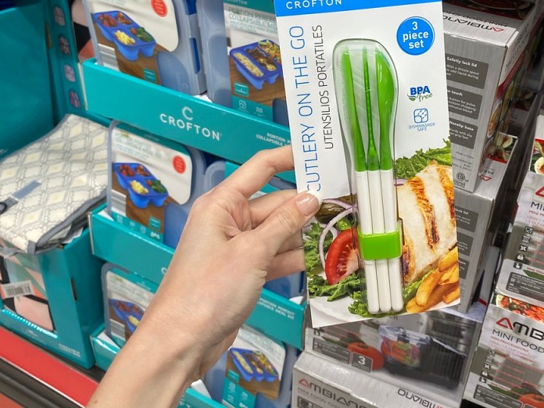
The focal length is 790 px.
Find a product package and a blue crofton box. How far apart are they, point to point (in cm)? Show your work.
Product package: pixel (370, 141), depth ≈ 60.1 cm
Blue crofton box: pixel (158, 263), depth ≈ 97.3 cm
Offset across the image ≈ 30.5 cm
Depth offset = 97.3 - 60.1 = 37.2 cm
Distance = √(offset across the image² + depth offset²) = √(30.5² + 37.2²) = 48.1 cm
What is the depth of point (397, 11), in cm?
58.2
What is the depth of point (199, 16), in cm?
84.0
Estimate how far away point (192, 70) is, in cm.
86.5
